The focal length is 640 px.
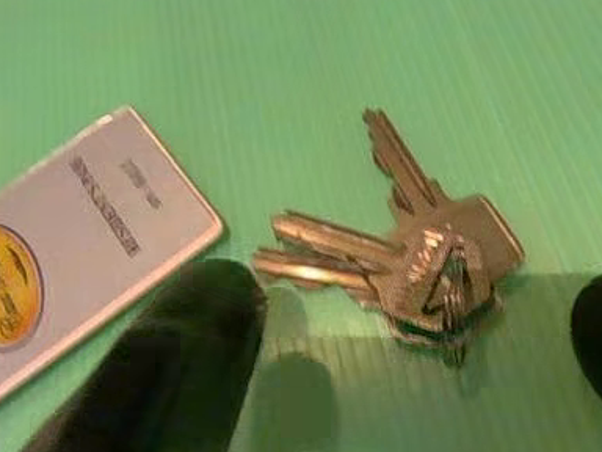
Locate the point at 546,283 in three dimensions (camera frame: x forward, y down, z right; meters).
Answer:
(0.115, 0.011, 0.046)

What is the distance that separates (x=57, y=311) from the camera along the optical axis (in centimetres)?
13.8

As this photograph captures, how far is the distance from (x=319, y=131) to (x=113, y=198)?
48mm

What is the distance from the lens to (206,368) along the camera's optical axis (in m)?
0.07

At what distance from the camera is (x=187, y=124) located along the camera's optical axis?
15.6cm

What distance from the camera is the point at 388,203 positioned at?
5.18 inches

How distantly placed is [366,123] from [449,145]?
2.0 cm

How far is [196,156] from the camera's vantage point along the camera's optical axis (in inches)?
5.94

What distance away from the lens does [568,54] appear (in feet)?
0.45

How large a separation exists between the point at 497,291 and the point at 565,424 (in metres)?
0.03

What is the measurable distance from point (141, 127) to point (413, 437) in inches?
3.77

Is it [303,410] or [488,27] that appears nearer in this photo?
[303,410]

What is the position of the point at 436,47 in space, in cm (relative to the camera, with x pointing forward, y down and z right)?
(14.8, -4.2, 3.2)

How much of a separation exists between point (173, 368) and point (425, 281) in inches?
2.37

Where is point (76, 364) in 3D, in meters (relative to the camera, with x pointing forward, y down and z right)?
(0.134, 0.028, -0.045)

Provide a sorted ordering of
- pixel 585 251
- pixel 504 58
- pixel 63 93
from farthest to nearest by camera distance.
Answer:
1. pixel 63 93
2. pixel 504 58
3. pixel 585 251

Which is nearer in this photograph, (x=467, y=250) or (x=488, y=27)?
(x=467, y=250)

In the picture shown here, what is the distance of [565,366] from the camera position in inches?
4.22

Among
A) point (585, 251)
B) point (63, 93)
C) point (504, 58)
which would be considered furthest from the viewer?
point (63, 93)

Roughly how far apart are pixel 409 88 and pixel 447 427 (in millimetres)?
76

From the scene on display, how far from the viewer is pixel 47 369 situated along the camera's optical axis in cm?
13.5

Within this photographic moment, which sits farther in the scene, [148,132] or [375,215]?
[148,132]

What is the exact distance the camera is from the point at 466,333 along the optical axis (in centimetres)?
11.5
